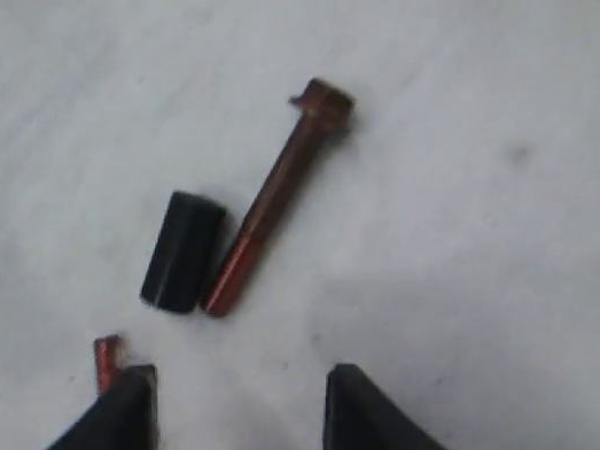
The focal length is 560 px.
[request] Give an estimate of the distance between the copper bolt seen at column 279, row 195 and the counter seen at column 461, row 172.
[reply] Around 2.0 in.
